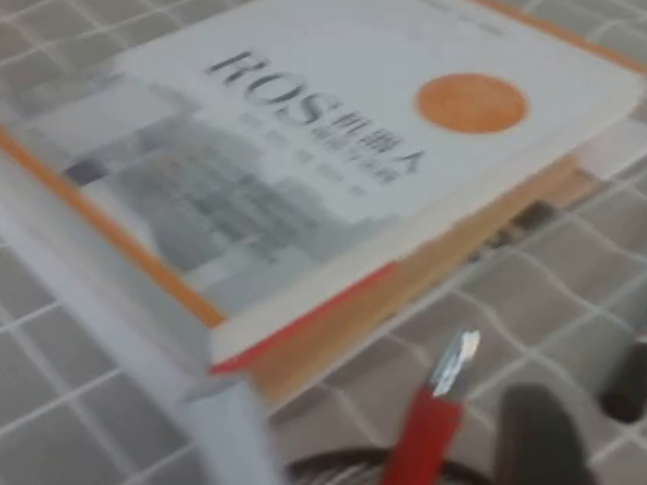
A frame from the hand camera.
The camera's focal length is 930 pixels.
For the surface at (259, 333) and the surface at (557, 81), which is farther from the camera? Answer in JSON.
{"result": "surface at (557, 81)"}
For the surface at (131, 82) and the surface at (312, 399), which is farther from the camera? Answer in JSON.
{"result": "surface at (131, 82)"}
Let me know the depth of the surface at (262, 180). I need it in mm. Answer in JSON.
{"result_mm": 393}
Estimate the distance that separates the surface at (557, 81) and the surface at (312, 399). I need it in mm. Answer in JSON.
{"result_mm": 203}
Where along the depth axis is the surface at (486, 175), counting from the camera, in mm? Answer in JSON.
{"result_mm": 401}
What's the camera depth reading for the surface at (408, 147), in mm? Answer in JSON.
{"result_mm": 411}
